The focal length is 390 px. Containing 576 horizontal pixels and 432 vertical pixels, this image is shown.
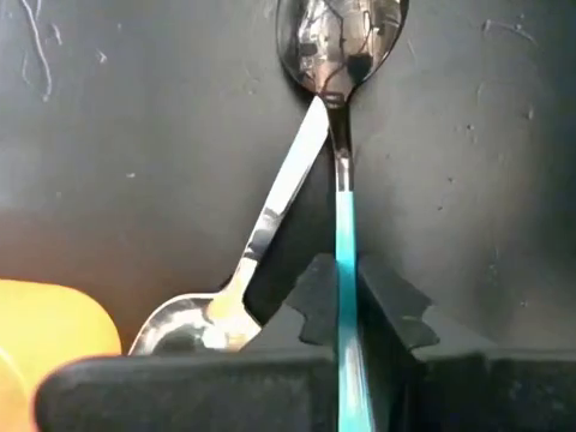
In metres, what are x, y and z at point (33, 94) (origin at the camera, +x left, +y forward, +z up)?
(0.067, 0.106, 0.032)

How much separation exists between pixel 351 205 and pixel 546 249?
55 millimetres

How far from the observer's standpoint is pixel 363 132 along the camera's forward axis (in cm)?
10.3

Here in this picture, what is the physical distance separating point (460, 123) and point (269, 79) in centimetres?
5.2

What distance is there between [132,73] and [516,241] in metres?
0.11

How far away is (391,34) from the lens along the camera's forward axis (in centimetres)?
9.6

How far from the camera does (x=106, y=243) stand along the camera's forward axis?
10.6cm

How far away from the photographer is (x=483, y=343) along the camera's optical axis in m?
0.06

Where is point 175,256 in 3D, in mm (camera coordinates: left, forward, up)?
(30, 106, -11)

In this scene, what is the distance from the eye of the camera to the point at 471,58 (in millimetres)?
101

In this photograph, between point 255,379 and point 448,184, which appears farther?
point 448,184

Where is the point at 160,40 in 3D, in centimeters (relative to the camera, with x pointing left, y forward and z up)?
(3.4, 10.4, 4.6)

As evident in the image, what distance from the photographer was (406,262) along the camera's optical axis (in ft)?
0.34

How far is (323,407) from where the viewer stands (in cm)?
3.7

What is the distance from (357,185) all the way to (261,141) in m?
0.03

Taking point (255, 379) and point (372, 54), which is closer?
point (255, 379)

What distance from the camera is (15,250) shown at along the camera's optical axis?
0.352ft

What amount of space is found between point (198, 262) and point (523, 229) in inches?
3.47

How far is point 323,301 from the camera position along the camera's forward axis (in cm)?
7.7

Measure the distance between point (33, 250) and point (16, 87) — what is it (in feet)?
0.14
